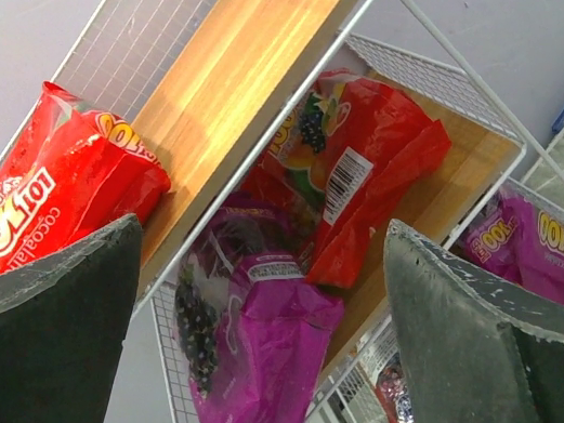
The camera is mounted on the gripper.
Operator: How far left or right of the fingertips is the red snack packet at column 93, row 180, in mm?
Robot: 87 millimeters to the left
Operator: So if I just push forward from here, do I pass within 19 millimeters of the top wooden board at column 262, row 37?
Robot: no
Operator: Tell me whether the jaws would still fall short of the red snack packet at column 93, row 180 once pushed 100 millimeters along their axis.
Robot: no
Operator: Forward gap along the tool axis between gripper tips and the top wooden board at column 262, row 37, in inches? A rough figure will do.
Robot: 6 inches
